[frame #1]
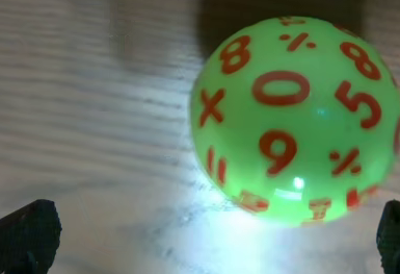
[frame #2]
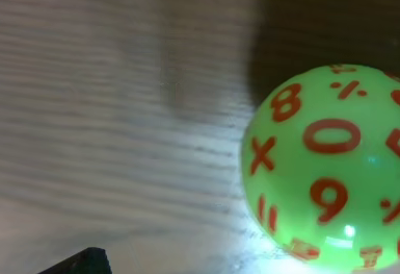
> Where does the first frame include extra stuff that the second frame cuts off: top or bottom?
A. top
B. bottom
B.
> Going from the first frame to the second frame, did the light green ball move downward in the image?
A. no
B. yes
B.
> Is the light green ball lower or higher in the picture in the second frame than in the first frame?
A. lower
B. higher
A.
